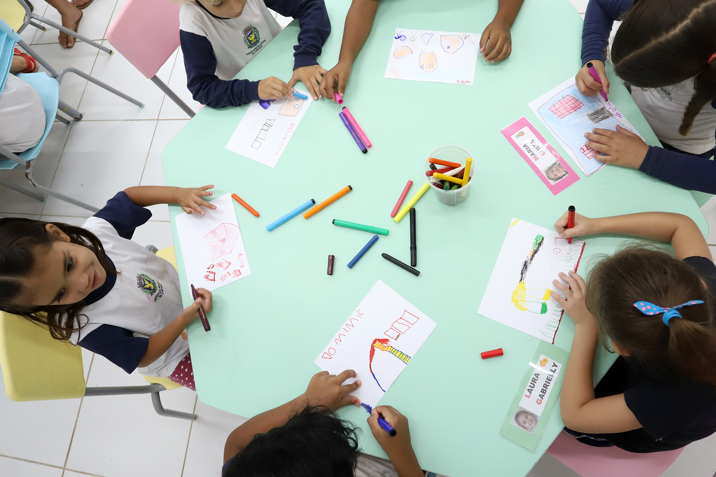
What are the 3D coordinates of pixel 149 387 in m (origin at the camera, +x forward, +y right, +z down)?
(1.53, -0.62, 0.44)

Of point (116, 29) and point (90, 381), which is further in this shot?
point (90, 381)

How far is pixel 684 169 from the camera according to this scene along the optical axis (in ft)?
3.45

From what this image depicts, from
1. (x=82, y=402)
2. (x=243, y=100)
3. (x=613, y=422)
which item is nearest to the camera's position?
(x=613, y=422)

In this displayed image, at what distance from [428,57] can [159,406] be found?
4.41 feet

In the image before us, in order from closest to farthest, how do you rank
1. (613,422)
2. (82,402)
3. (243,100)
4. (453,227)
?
(613,422), (453,227), (243,100), (82,402)

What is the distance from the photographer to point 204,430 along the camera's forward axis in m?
1.86

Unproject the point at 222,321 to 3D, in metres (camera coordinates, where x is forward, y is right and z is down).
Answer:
(1.17, -0.31, 0.19)

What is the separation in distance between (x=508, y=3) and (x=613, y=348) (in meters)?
0.91

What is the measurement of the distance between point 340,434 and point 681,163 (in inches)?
36.3

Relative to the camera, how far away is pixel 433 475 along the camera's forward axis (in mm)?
1327

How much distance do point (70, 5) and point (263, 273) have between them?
8.40 feet

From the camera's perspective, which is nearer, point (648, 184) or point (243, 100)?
point (648, 184)

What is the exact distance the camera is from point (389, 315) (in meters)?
1.08

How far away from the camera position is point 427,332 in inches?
41.4

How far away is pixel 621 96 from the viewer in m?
1.16

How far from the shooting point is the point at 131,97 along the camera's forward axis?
2.49 m

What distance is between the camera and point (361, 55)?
1.37 meters

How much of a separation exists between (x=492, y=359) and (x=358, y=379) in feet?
0.92

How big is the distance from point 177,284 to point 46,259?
444 mm

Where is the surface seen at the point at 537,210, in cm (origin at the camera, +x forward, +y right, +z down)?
(110, 40, -6)

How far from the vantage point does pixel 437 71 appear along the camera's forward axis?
128 centimetres

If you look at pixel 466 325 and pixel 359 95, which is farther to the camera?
pixel 359 95
